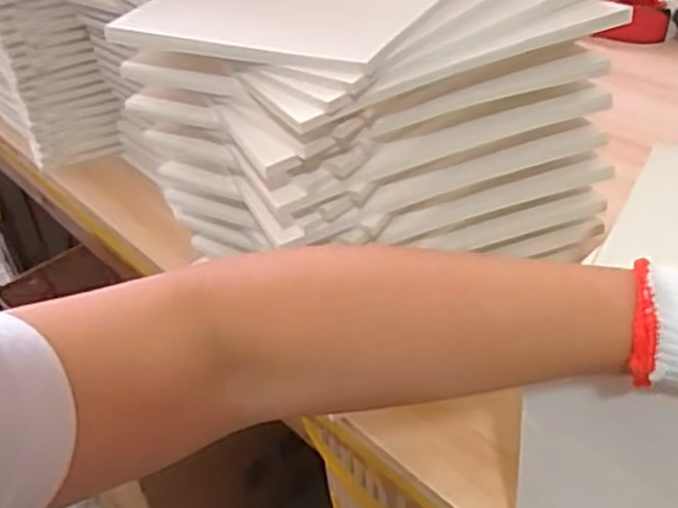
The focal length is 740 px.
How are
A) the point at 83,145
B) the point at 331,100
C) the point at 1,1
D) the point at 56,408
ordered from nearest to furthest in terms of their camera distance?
1. the point at 56,408
2. the point at 331,100
3. the point at 1,1
4. the point at 83,145

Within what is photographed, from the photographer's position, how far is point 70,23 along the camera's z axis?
0.837m

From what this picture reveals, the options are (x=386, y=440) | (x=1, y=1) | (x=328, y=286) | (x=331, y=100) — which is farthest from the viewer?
(x=1, y=1)

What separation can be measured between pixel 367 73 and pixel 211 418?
201 mm

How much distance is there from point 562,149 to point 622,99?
1.470 feet

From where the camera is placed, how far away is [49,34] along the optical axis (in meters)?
0.838

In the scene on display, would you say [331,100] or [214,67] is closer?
[331,100]

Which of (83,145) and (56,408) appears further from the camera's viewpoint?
(83,145)

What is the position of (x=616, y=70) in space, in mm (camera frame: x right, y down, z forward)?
(389, -257, 993)

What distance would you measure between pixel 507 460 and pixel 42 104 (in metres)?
0.670

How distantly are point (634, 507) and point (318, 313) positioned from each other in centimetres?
20.3

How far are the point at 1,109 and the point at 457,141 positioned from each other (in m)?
0.742

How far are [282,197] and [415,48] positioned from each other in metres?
0.120

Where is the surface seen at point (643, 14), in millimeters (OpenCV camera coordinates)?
(471, -371, 1093)

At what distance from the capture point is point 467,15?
0.468 meters

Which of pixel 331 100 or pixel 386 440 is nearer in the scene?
pixel 331 100

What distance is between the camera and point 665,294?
0.924ft

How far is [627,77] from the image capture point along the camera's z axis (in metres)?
0.968

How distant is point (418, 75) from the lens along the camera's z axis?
0.433 metres

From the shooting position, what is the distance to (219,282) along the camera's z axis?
33.2cm

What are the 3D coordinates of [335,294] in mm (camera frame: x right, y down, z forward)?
(0, 17, 318)

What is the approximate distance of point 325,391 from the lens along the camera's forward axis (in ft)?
1.091

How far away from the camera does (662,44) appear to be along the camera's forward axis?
42.46 inches
